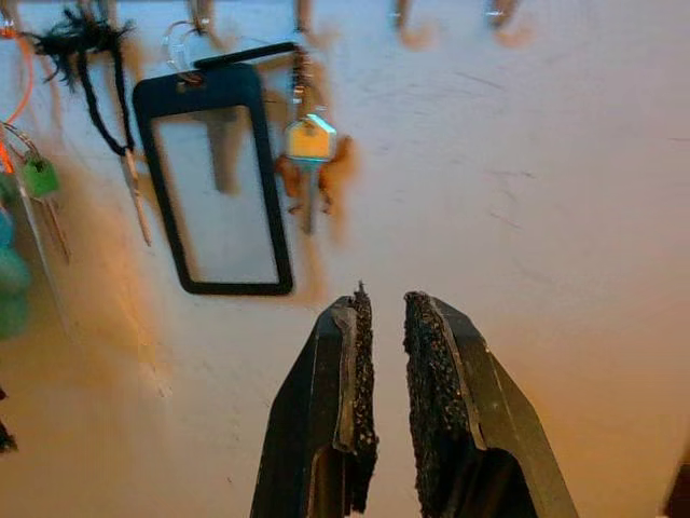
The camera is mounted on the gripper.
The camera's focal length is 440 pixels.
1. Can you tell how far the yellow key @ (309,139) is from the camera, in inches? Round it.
About 7 inches.
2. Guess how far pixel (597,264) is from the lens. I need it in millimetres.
About 190 millimetres.
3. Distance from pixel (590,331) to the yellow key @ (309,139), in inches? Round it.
About 6 inches.
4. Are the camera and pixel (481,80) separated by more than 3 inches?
Yes.
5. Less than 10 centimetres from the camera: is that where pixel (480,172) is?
No.
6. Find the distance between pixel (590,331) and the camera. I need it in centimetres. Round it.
About 20 centimetres.
